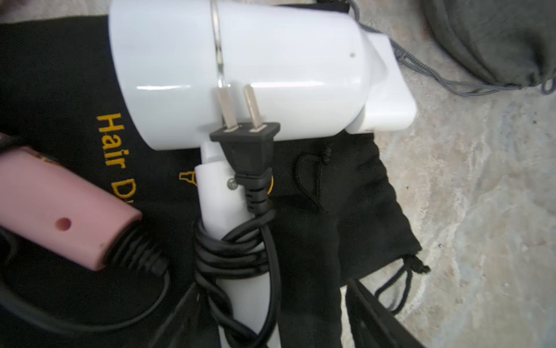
estimated 3D distance, the white hair dryer at pixel 255,68 to point 234,70: 0.9 cm
estimated 3D distance, the black pouch at pixel 59,75 to point 283,58: 14.5 cm
estimated 3D distance, point 282,168 to point 230,61: 7.7 cm
estimated 3D distance, point 173,323 to point 50,276: 10.1 cm
lens-to-point 50,276 distance: 11.1 cm
the white hair dryer at pixel 255,68 camera depth: 8.7 cm
farther object (point 173,323 | point 282,168): point 282,168
